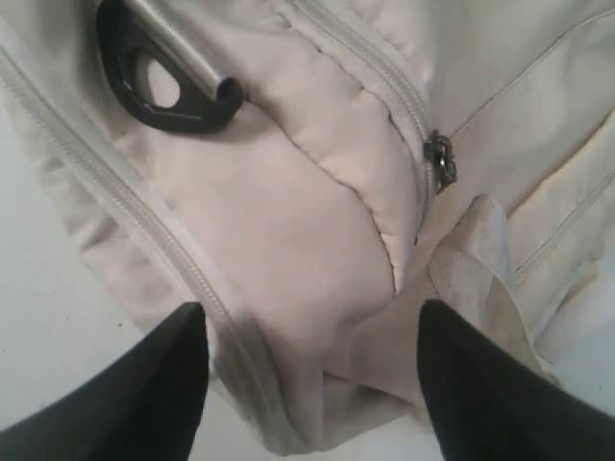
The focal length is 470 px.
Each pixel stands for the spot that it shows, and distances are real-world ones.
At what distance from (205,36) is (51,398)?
0.159 m

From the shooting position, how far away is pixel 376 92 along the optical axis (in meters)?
0.147

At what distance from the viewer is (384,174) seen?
0.469 feet

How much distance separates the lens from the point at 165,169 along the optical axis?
143 mm

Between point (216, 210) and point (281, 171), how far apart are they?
2.3 centimetres

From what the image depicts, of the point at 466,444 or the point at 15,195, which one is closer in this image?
the point at 466,444

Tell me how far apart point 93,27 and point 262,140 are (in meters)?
0.056

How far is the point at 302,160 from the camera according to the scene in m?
0.145

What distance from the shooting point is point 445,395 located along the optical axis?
0.100m

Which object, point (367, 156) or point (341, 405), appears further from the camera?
point (341, 405)

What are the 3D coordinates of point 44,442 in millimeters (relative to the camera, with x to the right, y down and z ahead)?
(-35, 31, 63)

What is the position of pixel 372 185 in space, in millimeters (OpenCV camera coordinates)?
(20, -7, 143)

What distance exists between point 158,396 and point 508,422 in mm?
58

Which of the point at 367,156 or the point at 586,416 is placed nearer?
the point at 586,416

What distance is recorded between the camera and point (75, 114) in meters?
0.136

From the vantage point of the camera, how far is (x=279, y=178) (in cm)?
14.2

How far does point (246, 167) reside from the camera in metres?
0.142

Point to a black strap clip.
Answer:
[162, 86]
